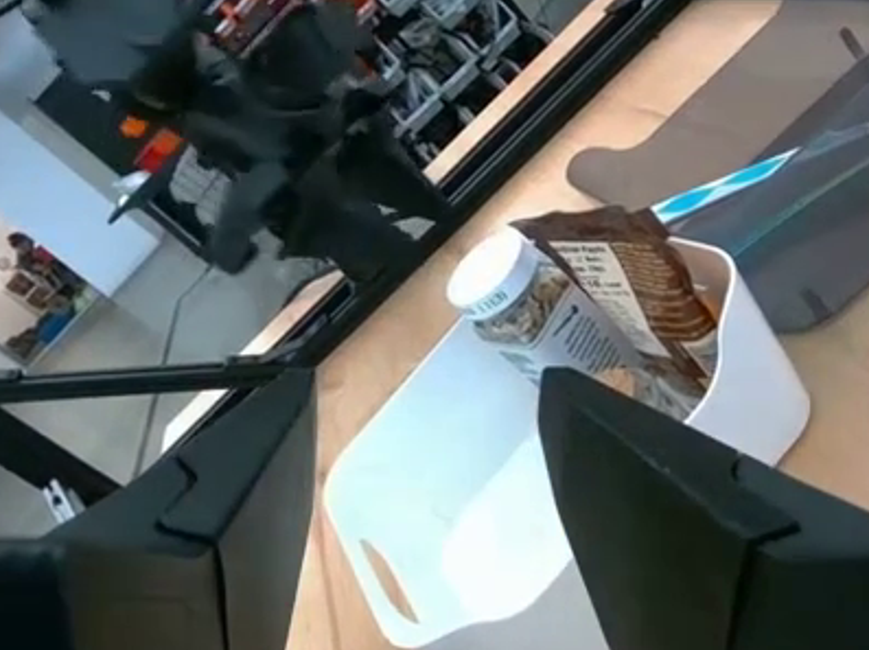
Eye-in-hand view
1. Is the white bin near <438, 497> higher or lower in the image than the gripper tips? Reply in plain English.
In the image, the white bin near <438, 497> appears lower than the gripper tips.
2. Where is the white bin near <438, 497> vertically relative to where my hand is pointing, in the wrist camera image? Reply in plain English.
I'd say 0.176m down.
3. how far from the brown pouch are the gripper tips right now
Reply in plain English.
It measures 0.169m.
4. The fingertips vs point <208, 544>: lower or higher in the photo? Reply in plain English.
The fingertips are higher in the photo.
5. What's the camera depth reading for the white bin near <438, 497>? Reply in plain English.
I'd say 0.357m.
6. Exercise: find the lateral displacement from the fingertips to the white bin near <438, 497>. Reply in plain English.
It comes to 0.030m right.
